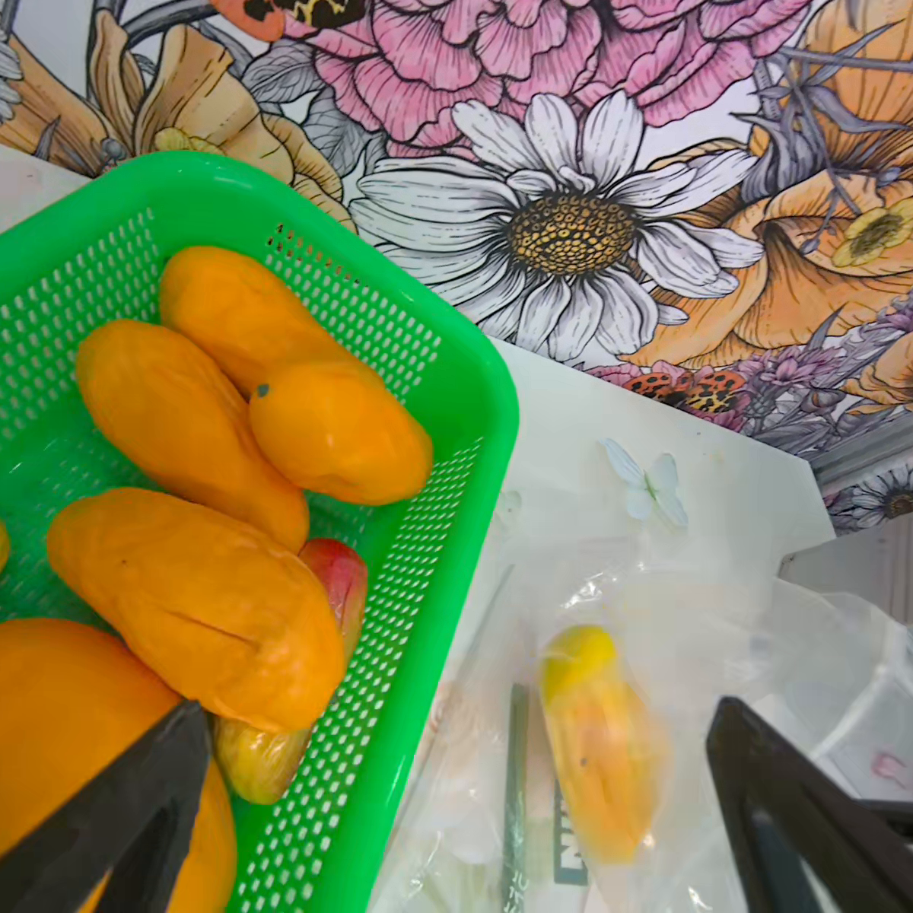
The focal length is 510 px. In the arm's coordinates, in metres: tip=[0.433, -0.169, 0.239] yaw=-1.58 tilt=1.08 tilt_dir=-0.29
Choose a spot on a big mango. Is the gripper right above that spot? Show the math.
Big mango: pixel (214, 603)
Spot straight below the gripper: (279, 755)
Offset right in the image ≈ -0.042 m
Offset up in the image ≈ 0.048 m
Image right, in the arm's axes = (cos(yaw), sin(yaw)) = (cos(-1.58), sin(-1.58)) = (-0.009, -1.000)
Image up, in the arm's axes = (-sin(yaw), cos(yaw)) = (1.000, -0.009)
Move = offset right · image right + offset up · image up = -0.042 · (-0.009, -1.000) + 0.048 · (1.000, -0.009) = (0.048, 0.042) m
Target = tip + move = (0.433, -0.169) + (0.048, 0.042) = (0.481, -0.127) m
Length of the move = √(0.048² + 0.042²) = 0.064 m
Lined up (within 0.02 m)? 0.064 ≥ 0.02, so no
